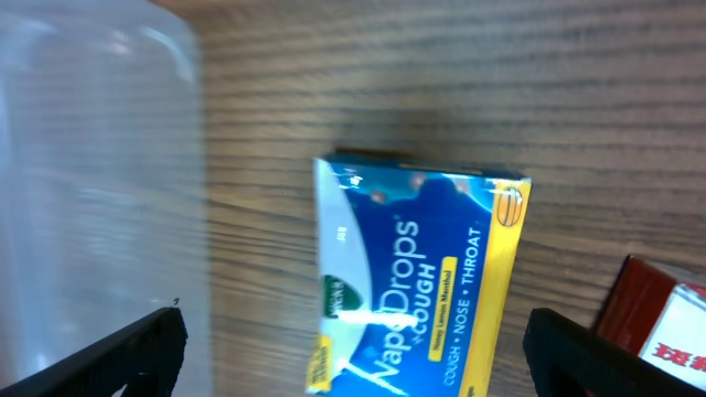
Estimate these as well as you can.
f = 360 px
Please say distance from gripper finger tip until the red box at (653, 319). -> 0.125 m.
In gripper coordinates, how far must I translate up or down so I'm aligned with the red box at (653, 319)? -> 0.029 m down.
